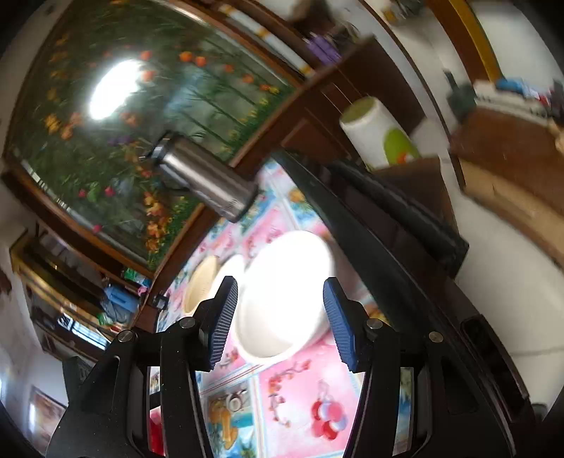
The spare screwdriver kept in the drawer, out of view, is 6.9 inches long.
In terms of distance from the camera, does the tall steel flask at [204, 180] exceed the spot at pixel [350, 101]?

No

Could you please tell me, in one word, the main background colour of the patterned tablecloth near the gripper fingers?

Pink

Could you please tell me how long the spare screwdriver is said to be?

6.9 inches

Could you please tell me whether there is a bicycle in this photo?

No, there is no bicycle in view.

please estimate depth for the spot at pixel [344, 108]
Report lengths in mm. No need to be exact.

1223 millimeters

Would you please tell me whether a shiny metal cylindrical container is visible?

Yes, it is visible.

